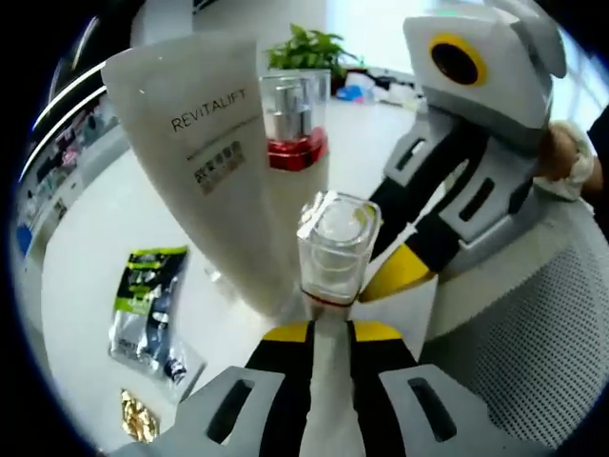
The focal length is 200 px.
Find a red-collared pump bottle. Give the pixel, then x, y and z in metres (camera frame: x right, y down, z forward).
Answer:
(295, 143), at (-0.014, -0.044, 0.090)

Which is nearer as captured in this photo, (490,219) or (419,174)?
(490,219)

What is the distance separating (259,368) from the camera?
0.061 m

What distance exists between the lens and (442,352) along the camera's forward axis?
0.483 feet

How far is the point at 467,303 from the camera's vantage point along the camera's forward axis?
0.173 metres

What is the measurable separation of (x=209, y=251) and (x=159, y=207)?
30.4 cm

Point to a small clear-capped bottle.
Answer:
(333, 251)

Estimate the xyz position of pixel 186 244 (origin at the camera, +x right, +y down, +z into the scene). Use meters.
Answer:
(-0.171, 0.012, 0.208)

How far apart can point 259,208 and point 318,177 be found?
0.133 feet

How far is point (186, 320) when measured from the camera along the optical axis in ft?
0.488

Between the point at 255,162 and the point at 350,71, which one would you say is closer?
the point at 255,162

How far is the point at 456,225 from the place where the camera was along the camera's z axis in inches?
3.19

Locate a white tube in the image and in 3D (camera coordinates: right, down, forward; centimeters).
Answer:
(219, 181), at (-3.4, -1.7, 5.7)

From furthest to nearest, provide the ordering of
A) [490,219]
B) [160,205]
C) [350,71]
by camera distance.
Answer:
[350,71]
[160,205]
[490,219]

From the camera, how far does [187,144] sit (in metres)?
0.042

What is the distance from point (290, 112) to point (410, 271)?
0.311 feet

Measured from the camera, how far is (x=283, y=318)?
160 millimetres

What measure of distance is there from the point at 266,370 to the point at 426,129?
0.148m

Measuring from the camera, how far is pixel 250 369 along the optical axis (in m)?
0.059

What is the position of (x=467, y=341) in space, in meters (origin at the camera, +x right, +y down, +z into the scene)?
(0.145, 0.108, 0.145)
